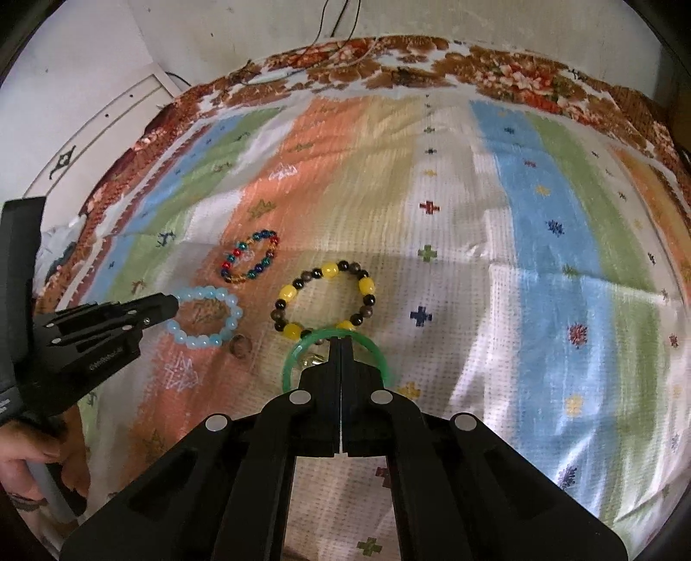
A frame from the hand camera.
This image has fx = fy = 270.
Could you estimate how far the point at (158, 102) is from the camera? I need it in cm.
71.2
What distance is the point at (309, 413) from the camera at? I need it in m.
0.072
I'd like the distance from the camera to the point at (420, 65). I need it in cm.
48.4
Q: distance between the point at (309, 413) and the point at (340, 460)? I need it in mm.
110
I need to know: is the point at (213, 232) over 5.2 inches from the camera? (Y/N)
Y
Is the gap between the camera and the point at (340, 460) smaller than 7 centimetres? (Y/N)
N
